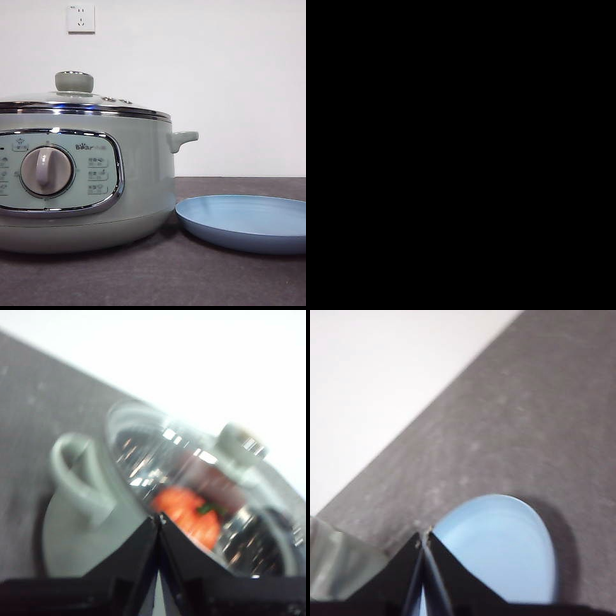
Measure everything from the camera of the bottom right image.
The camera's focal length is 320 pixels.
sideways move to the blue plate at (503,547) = 78 millimetres to the right
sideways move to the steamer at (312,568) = 112 millimetres to the left
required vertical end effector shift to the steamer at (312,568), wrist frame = 129 millimetres down
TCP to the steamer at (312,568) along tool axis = 153 millimetres
